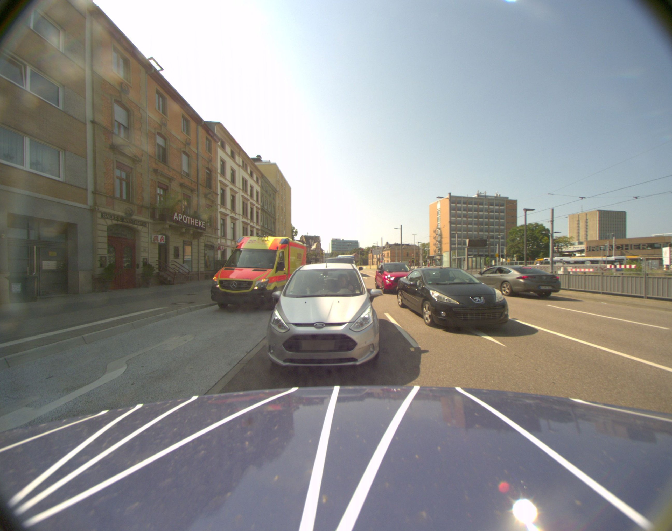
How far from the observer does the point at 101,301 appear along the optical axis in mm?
10322

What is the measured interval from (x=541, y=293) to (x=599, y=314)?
168 cm

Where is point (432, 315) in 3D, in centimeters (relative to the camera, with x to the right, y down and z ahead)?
(208, 104, 515)

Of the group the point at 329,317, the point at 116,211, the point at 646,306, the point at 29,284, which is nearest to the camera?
the point at 329,317

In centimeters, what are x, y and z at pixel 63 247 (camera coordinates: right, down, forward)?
(-1372, -101, 1184)

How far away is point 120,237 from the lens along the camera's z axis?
47.5ft

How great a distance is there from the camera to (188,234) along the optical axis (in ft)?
64.0

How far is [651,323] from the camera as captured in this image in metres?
6.35

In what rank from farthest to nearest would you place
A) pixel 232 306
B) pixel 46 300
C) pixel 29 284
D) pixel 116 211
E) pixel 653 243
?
pixel 653 243 > pixel 116 211 > pixel 46 300 > pixel 29 284 > pixel 232 306

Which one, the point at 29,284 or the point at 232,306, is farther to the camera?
the point at 29,284

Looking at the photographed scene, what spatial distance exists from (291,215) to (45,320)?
194 feet

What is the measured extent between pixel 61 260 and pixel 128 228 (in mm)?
3875

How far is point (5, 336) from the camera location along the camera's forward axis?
5.08m

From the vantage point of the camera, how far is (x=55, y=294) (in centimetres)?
1150

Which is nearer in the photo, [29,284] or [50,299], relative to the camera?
[29,284]

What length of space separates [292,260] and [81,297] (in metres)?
11.2

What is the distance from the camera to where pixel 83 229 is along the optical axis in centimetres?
1225

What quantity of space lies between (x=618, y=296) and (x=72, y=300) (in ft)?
75.6

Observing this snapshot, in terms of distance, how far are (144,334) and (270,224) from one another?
41.1m

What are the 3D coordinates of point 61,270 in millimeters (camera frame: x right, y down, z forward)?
(-13802, 114, 11796)

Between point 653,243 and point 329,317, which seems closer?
point 329,317

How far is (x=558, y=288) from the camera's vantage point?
868cm

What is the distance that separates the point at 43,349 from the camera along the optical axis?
4.08 metres
